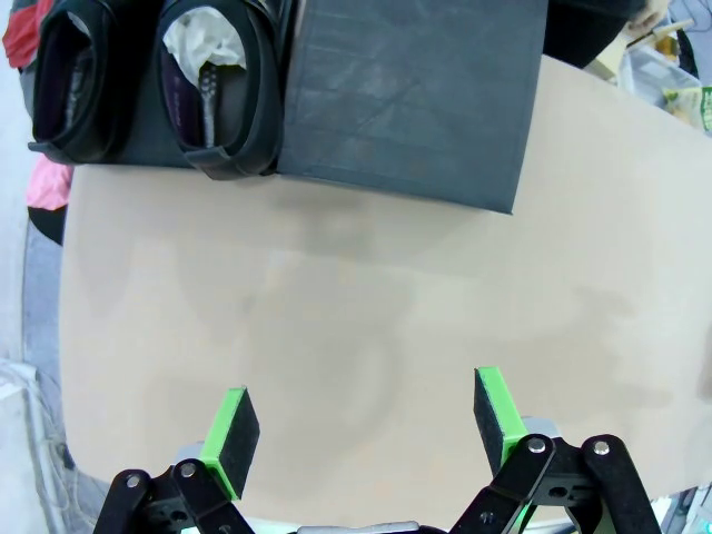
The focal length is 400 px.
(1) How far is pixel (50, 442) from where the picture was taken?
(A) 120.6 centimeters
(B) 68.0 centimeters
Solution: A
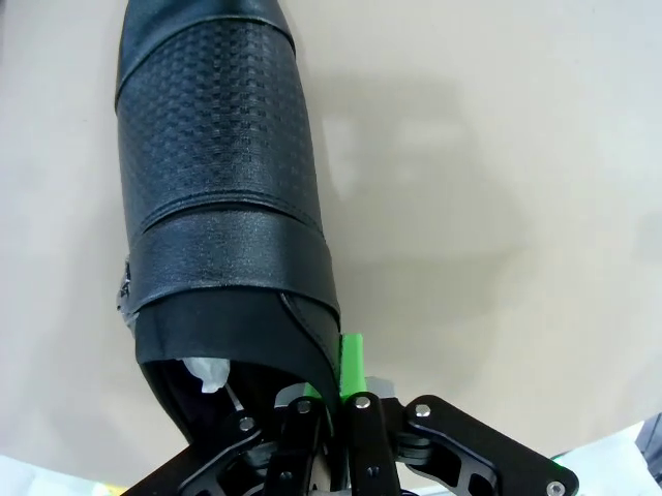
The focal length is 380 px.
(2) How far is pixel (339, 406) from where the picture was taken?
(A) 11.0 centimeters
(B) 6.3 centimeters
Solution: A
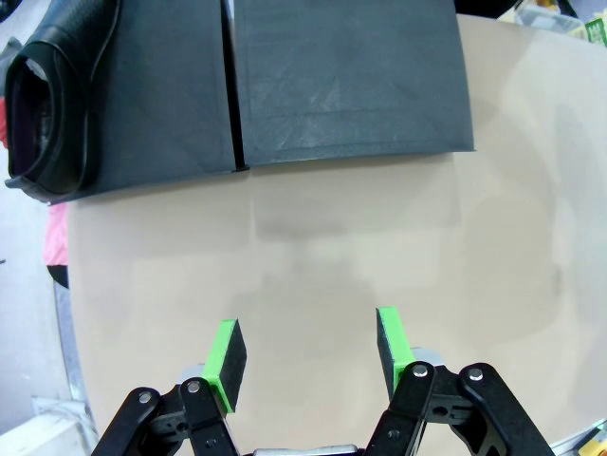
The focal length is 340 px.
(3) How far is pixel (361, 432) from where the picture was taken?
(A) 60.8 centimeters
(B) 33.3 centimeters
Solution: B
